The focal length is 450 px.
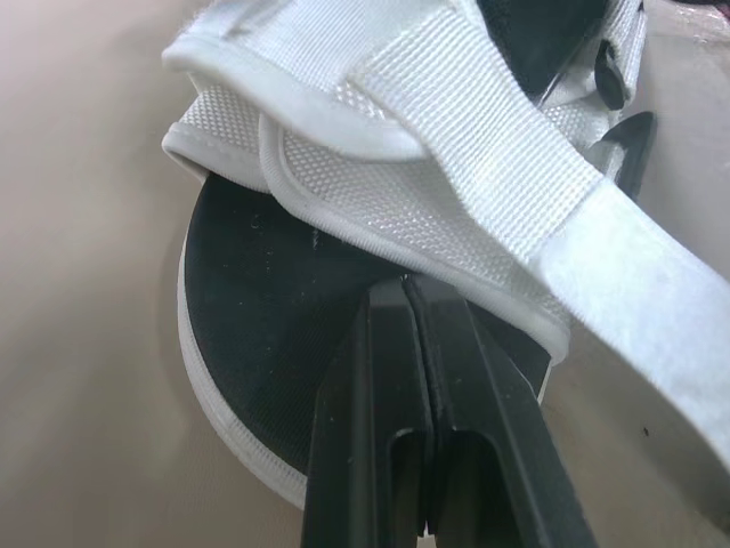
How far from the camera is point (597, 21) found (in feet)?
0.36

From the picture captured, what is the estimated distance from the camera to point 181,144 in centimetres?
10.8

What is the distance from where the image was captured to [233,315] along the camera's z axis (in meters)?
0.10

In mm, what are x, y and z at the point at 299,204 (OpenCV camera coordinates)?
(-14, -15, 96)

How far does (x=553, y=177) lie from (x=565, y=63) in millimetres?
41

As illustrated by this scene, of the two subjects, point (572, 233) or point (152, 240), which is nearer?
point (572, 233)

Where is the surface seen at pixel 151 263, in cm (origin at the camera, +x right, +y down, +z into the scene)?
(-5.7, -0.3, 11.8)

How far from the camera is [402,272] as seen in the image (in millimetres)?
100

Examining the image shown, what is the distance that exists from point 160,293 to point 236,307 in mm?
28

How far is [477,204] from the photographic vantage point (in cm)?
8.6

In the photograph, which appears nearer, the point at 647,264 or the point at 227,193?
the point at 647,264

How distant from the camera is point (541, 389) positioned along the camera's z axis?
3.87 inches

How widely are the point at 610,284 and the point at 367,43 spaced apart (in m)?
0.07

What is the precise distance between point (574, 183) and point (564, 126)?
0.04 m

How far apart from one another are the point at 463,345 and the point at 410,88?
4.7cm

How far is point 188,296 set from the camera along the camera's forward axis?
0.10 metres

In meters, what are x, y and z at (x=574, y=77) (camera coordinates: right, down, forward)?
(0.053, -0.051, 0.114)

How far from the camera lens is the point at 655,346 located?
85 mm

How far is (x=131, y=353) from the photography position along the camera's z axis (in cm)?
10.5

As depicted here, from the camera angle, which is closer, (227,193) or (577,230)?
(577,230)

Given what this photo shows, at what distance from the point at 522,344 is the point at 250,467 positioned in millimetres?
63
